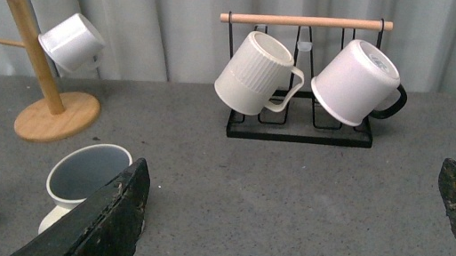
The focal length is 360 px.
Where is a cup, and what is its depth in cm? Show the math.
Pixel: (260, 66)
Edges: (237, 110), (285, 47)
Size in the image = √((285 − 237)² + (110 − 47)²) = 79 px
Actual size ≈ 11.2 cm
Depth = focal length × actual size ÷ size in the image = 360 × 11.2 ÷ 79 = 51.0 cm
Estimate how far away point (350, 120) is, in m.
0.485
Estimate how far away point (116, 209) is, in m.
0.078
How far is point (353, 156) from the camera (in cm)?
52.0
